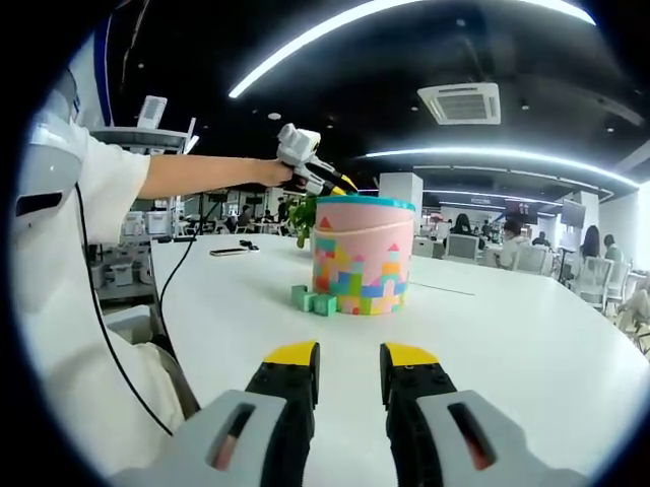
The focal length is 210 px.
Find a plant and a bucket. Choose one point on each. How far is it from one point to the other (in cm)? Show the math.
Plant: at (301, 213), depth ≈ 84.5 cm
Bucket: at (362, 244), depth ≈ 34.5 cm
Gap in the image plane ≈ 23.5 cm
Depth gap = 84.5 - 34.5 = 50.0 cm
Distance = √(gap in the image plane² + depth gap²) = √(23.5² + 50.0²) = 55.2 cm
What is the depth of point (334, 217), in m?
0.359
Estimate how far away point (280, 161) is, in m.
0.410
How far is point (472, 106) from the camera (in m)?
1.770
